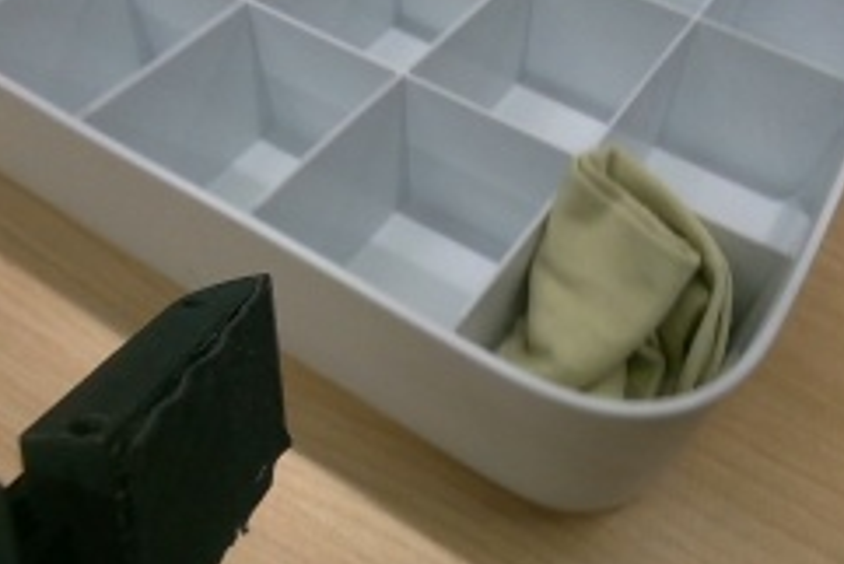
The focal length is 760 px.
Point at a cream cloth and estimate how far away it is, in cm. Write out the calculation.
Location: (625, 324)
Endpoints: (541, 248), (728, 316)
Apparent size = sqrt((728 - 541)^2 + (316 - 248)^2) = 199 px
Real size ≈ 5.1 cm
Distance = focal length * real size / apparent size = 760 * 5.1 / 199 = 19.5 cm
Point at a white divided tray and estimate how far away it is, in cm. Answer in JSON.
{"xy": [288, 50], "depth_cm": 24.7}
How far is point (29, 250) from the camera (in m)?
0.248
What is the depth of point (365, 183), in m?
0.236
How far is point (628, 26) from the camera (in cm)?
26.6
